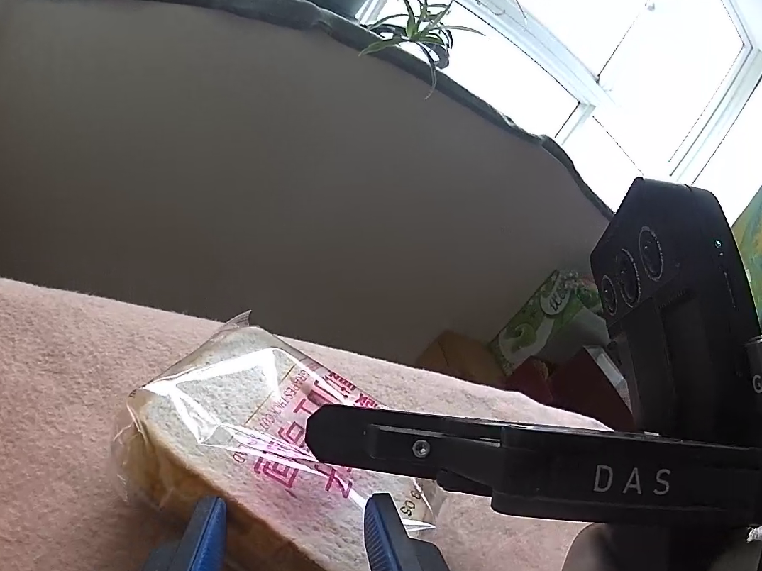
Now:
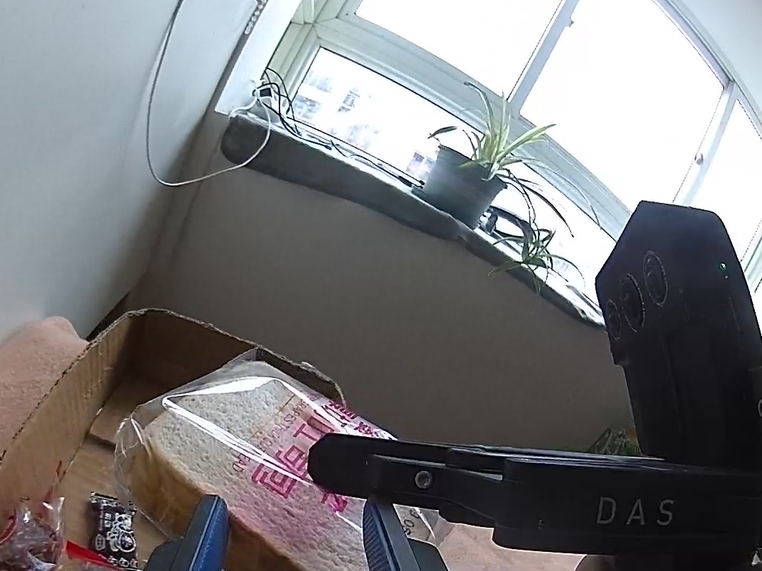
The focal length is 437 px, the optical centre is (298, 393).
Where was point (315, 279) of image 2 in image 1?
[134, 101]
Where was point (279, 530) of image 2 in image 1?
moved
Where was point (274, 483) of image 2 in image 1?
moved
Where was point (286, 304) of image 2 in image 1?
[106, 140]
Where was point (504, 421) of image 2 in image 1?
[417, 257]
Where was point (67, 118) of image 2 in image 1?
out of view
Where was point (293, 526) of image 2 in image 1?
moved
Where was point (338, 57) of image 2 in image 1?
out of view
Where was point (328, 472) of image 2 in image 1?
moved
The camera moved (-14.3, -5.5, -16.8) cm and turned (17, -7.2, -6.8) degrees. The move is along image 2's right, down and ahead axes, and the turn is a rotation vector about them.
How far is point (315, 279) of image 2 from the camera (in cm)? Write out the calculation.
Same point in image 1: (134, 101)
Lens distortion: too large to triangulate
Depth by eye: about 73.8 cm
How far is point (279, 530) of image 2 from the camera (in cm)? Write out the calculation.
Same point in image 1: it moved, so can't triangulate
Depth by eye: about 12.1 cm
